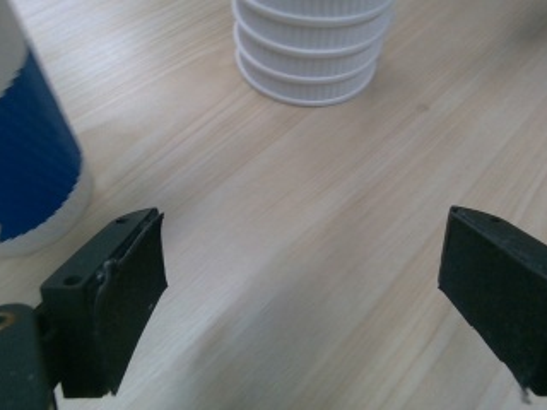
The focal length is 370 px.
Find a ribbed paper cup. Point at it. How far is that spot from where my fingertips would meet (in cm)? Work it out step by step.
Where the fingertips would meet: at (298, 229), depth ≈ 11.4 cm
Ribbed paper cup: at (305, 93), depth ≈ 18.6 cm
Ahead = object depth − fingertip depth = 18.6 − 11.4 = 7.2 cm
Right of the fingertips ≈ 1.0 cm
Down from the fingertips ≈ -6.4 cm
Distance = √(ahead² + right² + down²) = √(7.2² + 1.0² + (-6.4)²) = 9.7 cm
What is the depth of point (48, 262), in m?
0.149
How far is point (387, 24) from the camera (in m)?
0.174
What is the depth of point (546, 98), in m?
0.198
